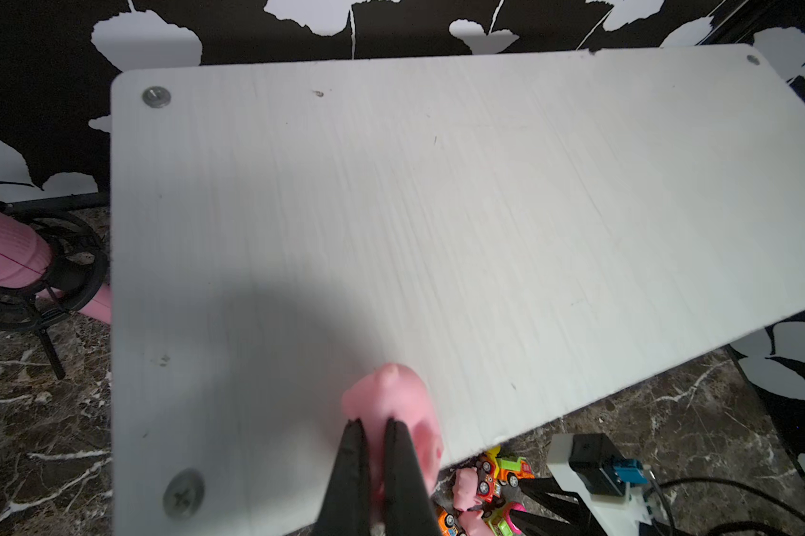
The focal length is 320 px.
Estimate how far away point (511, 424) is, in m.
0.13
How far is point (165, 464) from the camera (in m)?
0.10
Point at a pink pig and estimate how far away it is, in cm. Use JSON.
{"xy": [396, 399], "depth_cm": 9.1}
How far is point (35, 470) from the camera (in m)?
0.36
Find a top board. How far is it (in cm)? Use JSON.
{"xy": [426, 200], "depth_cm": 16.2}
